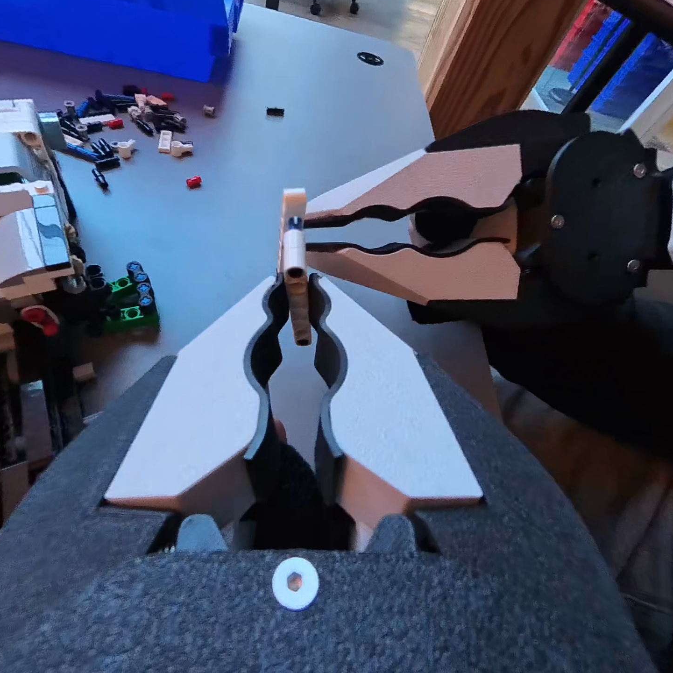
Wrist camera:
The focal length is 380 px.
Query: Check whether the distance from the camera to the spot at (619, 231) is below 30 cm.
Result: yes
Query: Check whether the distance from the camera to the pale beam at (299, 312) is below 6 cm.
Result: no
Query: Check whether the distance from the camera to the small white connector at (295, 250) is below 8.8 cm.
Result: no
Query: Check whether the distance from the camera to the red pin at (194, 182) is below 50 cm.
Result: yes
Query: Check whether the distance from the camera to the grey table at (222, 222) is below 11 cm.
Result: no
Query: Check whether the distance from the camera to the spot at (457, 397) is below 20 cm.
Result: yes
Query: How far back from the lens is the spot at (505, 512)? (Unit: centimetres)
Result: about 6.6 cm
